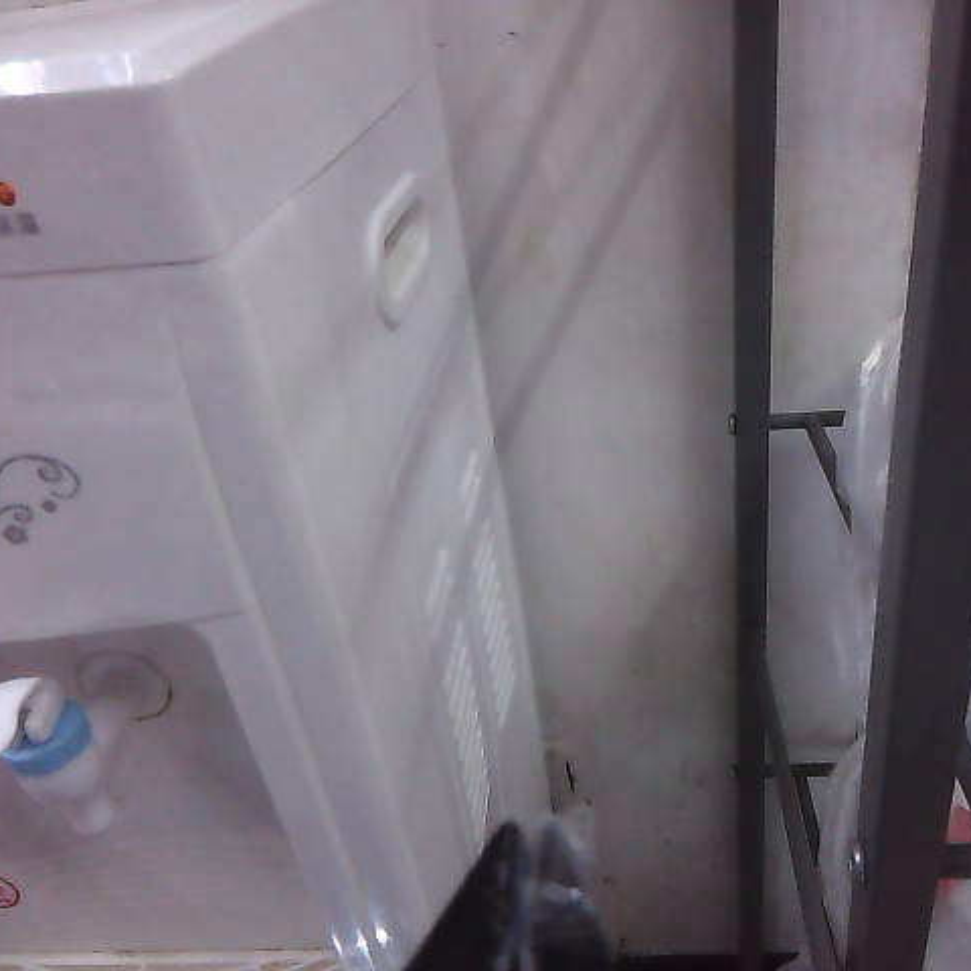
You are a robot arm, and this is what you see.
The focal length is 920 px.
Input: Relative to my fingertips, how far to the side is the blue-collared tap at column 47, row 747? Measure in centimetres.
Output: 16.4 cm to the left to line up with the blue-collared tap at column 47, row 747.
Input: Lateral offset, tool tip to the dark metal rack at column 959, row 405? Measure in centimetres.
Output: Close to 8.9 cm to the right.
Input: Range to the dark metal rack at column 959, row 405? Measure in centimetres.
Output: Roughly 21.7 cm from the viewpoint.
Input: 20 cm forward along the gripper axis — would that still leave it short of the blue-collared tap at column 47, row 747? Answer yes or no.
Output: no
